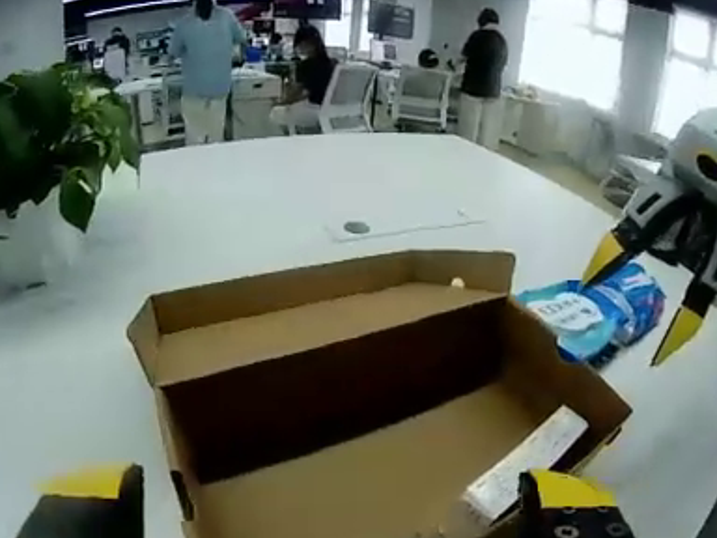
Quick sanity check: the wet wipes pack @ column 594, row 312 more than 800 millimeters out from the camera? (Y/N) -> N
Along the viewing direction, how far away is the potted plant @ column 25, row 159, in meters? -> ~0.301 meters
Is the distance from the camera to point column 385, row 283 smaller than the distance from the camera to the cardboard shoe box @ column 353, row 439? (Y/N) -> N
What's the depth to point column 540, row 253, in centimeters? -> ~60.9 centimeters
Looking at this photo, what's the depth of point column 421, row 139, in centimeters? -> ~117.6 centimeters
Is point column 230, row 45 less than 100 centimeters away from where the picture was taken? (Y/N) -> N
